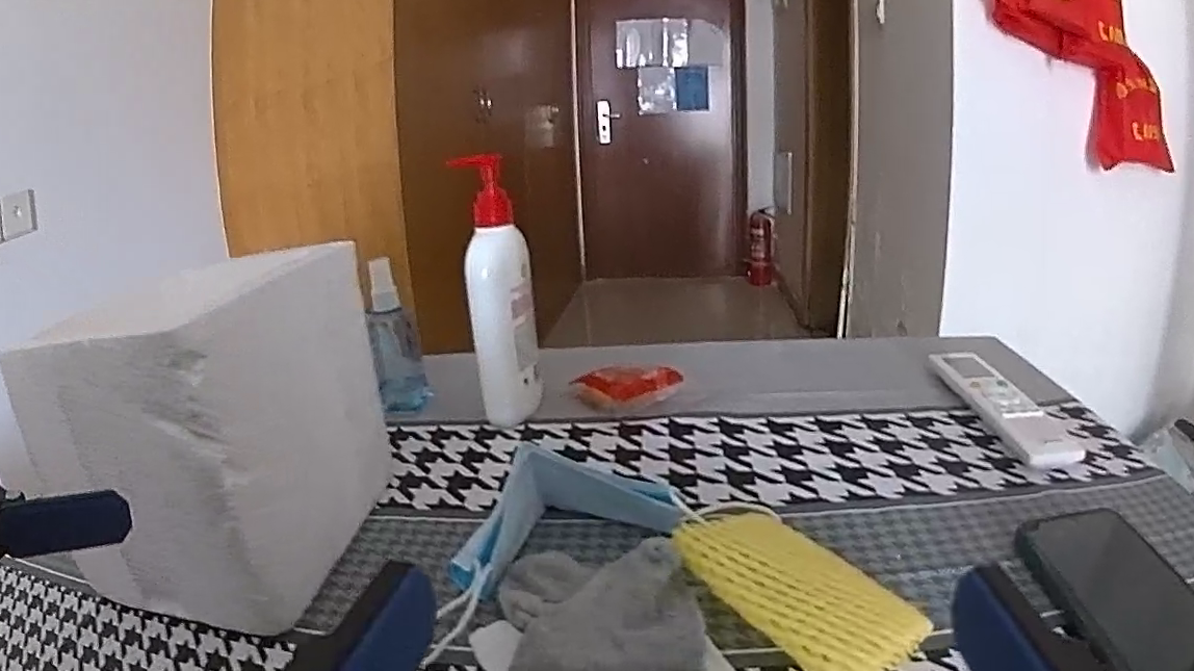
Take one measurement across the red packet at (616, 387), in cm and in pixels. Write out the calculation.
Physical size ~ 8.2 cm
Endpoints: (574, 387), (677, 387)
Apparent size = 677 - 574 = 103 px
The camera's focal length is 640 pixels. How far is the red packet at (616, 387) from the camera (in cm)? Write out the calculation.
Depth = focal length * physical size / apparent size = 640 * 8.2 / 103 = 51.0 cm
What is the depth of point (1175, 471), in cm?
127.7
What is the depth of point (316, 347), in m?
0.30
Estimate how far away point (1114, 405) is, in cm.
149.0
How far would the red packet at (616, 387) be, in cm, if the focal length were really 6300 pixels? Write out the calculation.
Depth = focal length * physical size / apparent size = 6300 * 8.2 / 103 = 501.6 cm
